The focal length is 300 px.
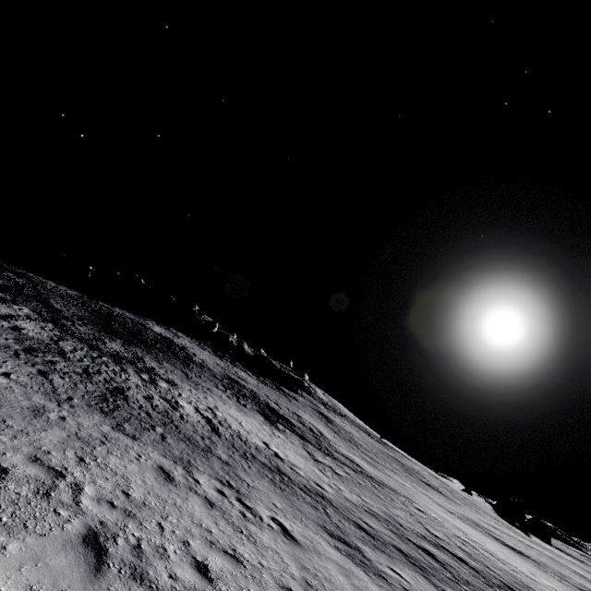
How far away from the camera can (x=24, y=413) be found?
8.12 m

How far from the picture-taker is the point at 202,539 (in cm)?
634

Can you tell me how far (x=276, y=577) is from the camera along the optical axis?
6.29 meters

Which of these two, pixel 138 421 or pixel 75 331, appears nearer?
pixel 138 421

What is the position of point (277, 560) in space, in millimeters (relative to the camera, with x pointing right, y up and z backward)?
(-424, -6254, -6961)

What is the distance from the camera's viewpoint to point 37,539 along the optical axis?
14.3 ft

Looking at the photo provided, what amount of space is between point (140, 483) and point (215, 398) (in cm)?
1893

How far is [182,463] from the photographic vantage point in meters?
10.1

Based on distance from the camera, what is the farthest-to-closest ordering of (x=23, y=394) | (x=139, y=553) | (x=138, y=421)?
(x=138, y=421) → (x=23, y=394) → (x=139, y=553)

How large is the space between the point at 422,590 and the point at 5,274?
42990mm

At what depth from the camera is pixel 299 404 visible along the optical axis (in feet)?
160

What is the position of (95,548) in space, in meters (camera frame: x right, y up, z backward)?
(-3.19, -4.03, -4.71)

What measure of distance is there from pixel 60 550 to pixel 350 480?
20892mm

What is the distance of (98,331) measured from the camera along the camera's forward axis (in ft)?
93.1

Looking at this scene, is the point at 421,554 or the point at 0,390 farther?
the point at 421,554

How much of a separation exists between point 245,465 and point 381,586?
6.72m

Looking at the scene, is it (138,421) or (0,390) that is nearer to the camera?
(0,390)

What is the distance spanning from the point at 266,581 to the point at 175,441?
23.1 feet

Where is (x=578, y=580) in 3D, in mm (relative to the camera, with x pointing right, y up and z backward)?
(30396, -30594, -31734)

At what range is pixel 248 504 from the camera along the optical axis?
9.45m

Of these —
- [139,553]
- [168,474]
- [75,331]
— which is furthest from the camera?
[75,331]

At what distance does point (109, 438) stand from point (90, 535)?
4897mm

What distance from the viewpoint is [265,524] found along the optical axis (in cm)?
857
